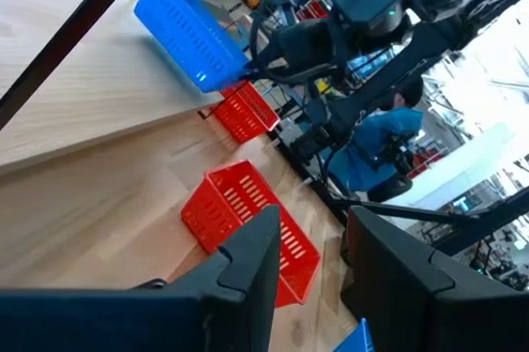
Decreasing the gripper's distance from the red basket seen at (246, 197) requires a lateral move to the left.
In image terms, the vertical direction the blue basket seen at (175, 16) must move to reach the red basket seen at (246, 197) is down.
To line the blue basket seen at (175, 16) up with the gripper, the robot's other arm would have to move it in this image to the right.
